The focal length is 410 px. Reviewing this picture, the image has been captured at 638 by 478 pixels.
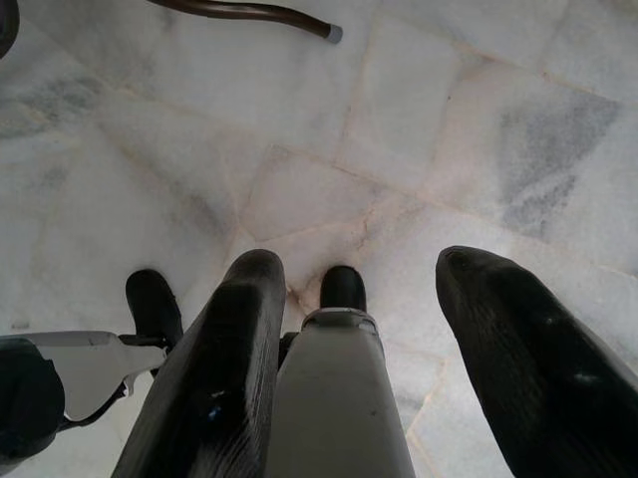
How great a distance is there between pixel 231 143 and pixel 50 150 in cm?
32.0

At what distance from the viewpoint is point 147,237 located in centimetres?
67.5

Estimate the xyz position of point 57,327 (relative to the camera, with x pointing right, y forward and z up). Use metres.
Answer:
(-0.450, 0.683, -0.157)

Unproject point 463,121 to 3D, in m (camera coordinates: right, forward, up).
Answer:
(0.228, 0.643, 0.182)

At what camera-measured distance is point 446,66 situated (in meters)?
0.65

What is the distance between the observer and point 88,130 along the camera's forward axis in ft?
2.25

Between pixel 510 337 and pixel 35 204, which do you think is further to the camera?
pixel 35 204

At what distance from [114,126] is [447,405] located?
714 mm

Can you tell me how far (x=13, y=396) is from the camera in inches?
11.83

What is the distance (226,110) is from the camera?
671mm

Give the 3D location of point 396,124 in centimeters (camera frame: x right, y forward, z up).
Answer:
(12.3, 65.0, 17.8)

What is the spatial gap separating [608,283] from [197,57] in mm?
759

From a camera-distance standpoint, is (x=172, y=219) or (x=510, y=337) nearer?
(x=510, y=337)

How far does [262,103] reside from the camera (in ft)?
2.19

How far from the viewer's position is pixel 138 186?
67.8cm

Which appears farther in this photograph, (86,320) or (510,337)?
(86,320)

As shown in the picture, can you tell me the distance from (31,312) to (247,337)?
0.80m

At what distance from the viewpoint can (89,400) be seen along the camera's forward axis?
38.8 cm

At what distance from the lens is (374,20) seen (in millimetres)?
658

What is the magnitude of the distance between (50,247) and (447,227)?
0.67 meters

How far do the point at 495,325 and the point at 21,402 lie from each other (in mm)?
366
